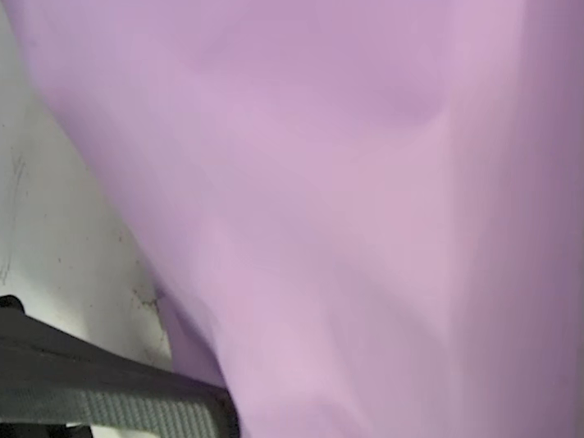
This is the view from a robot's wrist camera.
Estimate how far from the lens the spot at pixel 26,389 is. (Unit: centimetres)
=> Around 14.3 centimetres.
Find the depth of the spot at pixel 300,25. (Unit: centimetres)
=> Around 7.4 centimetres.
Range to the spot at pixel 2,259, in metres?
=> Around 0.315 metres.
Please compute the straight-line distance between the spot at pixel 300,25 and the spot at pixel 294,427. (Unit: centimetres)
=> Around 8.3 centimetres.
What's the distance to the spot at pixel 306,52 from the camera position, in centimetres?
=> Around 7.5 centimetres.
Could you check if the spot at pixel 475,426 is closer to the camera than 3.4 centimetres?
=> No.
